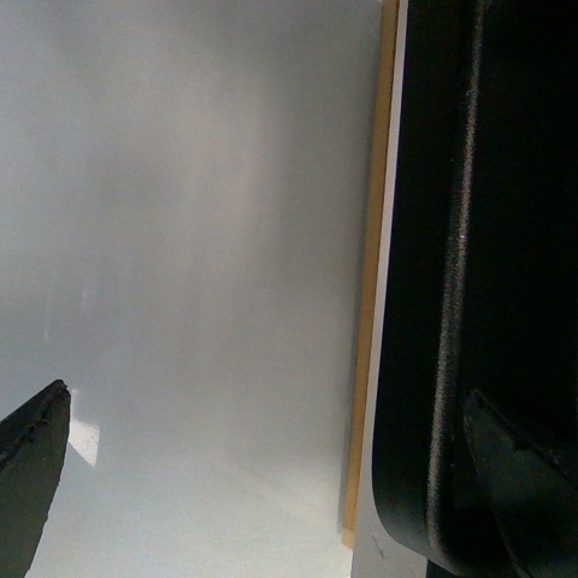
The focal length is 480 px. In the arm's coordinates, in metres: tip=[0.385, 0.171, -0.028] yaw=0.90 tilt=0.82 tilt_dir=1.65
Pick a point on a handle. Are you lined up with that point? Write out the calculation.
Handle: pixel (456, 302)
Spot straight below the gripper: (59, 345)
Gap right in the image ≈ 0.016 m
Gap up in the image ≈ 0.022 m
Image right, in the arm's axes = (cos(yaw), sin(yaw)) = (cos(0.90), sin(0.90)) = (0.622, 0.783)
Image up, in the arm's axes = (-sin(yaw), cos(yaw)) = (-0.783, 0.622)
Move = gap right * image right + gap up * image up = 0.016 * (0.622, 0.783) + 0.022 * (-0.783, 0.622) = (-0.007, 0.026) m
New position = tip + move = (0.385, 0.171) + (-0.007, 0.026) = (0.378, 0.197) m
Length of the move = sqrt((-0.007)^2 + 0.026^2) = 0.027 m
Lined up (within 0.02 m)? 0.027 >= 0.02, so no
